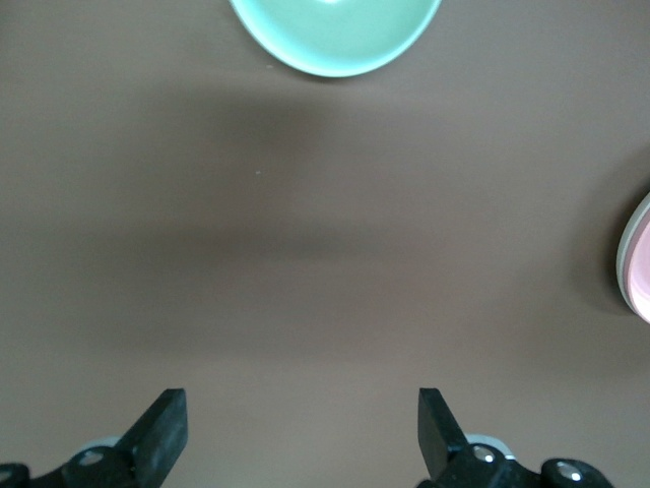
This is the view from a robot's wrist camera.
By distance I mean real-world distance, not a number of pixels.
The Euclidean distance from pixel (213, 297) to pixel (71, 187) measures 15 centimeters.
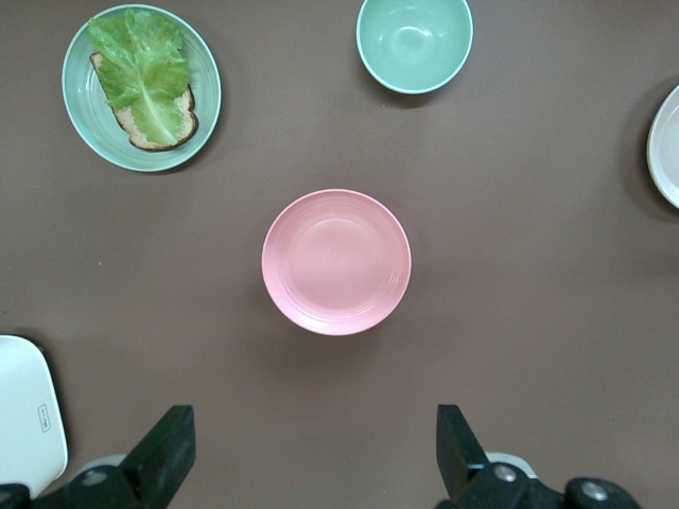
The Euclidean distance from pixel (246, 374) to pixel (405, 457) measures 27 centimeters.
